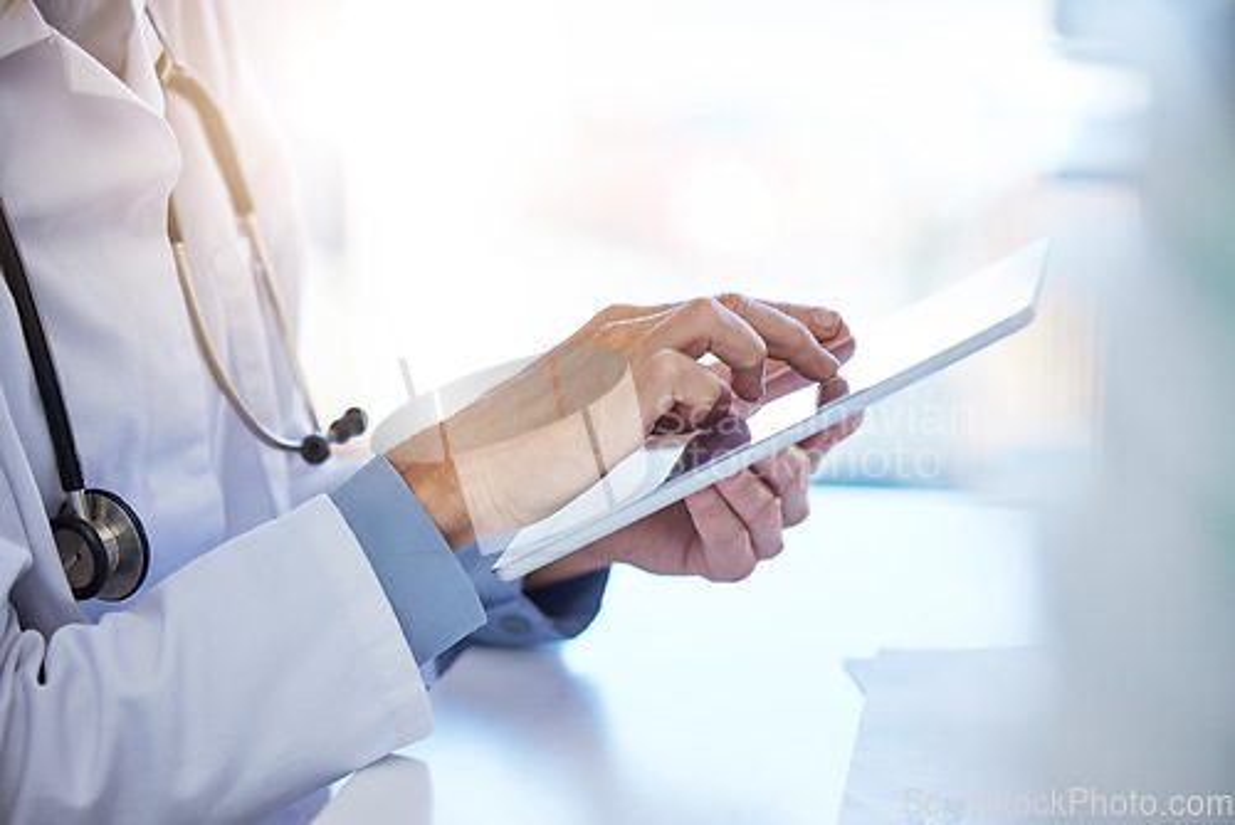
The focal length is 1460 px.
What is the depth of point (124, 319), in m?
0.64
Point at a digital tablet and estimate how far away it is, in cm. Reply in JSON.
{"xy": [791, 413], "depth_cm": 58.5}
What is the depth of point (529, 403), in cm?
57.9
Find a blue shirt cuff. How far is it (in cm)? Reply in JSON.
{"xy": [408, 559], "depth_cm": 55.9}
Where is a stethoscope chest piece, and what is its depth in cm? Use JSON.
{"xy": [102, 547], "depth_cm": 56.2}
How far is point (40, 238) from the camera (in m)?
0.62
